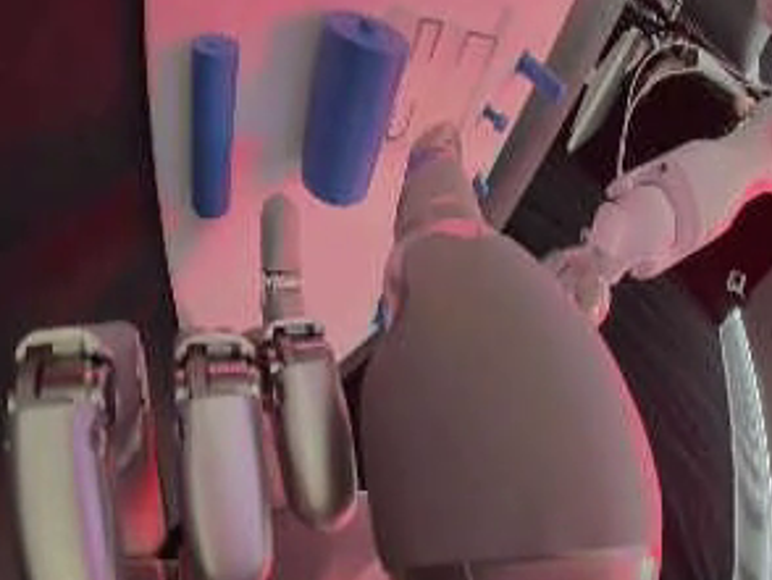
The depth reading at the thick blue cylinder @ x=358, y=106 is 12.3 cm.
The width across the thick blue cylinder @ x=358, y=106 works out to 3.2 cm.
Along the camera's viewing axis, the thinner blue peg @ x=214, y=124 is 9.8 cm out.
